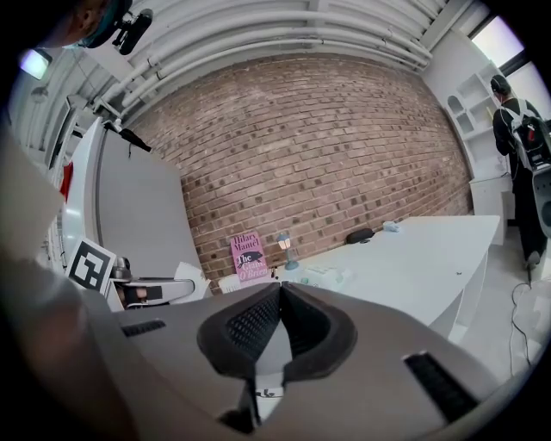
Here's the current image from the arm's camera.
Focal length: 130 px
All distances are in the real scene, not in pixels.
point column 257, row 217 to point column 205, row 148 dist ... 59.3cm
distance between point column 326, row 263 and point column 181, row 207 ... 82.4cm
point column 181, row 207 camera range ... 63.6cm
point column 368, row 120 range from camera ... 73.2cm
